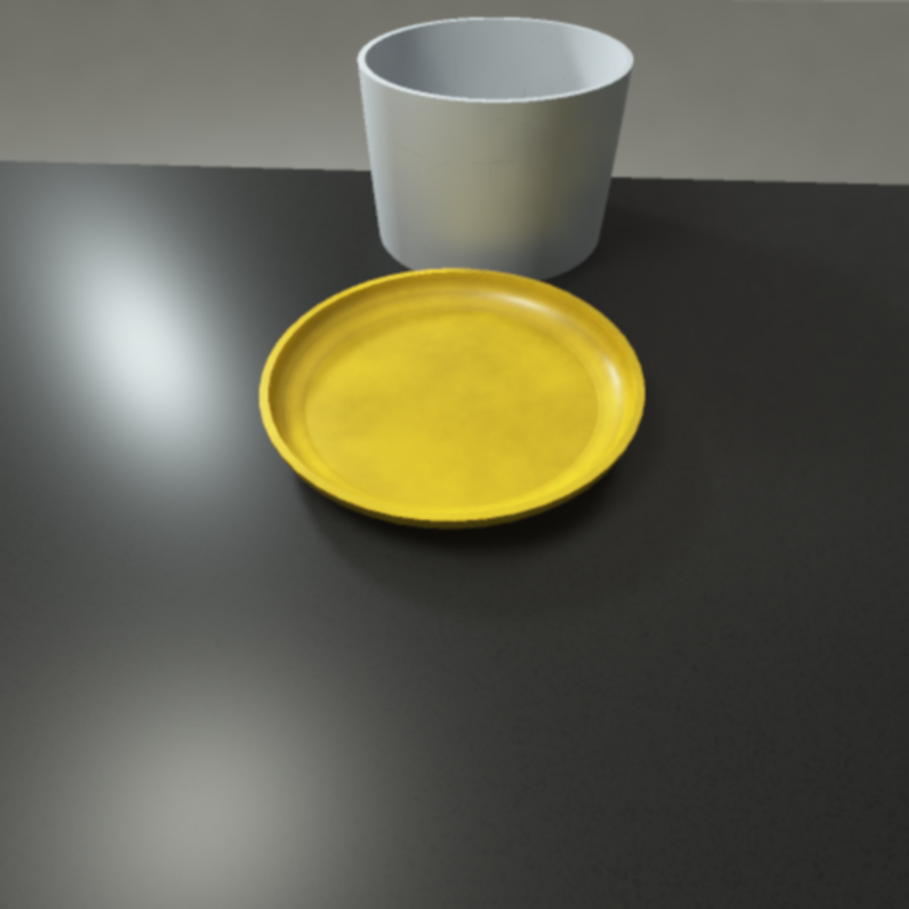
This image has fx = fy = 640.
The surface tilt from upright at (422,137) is 1 deg.
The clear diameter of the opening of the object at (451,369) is 18.8cm.
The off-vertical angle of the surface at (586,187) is 2 deg.
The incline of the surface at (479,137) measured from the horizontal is 89 deg.
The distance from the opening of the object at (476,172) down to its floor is 11.1cm.
